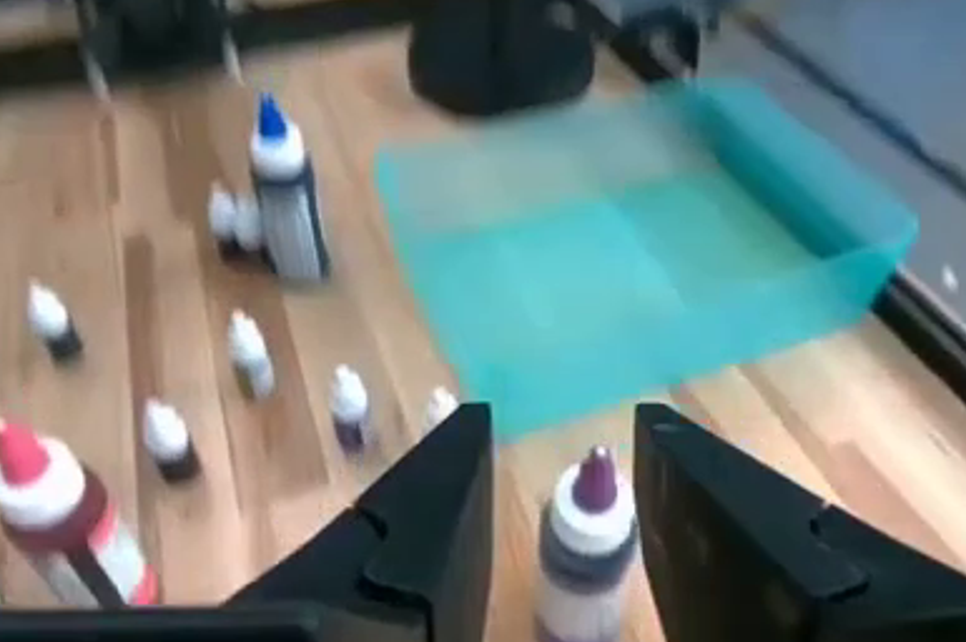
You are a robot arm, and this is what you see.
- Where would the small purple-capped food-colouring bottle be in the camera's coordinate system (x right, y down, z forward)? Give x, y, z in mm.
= (30, 88, 272)
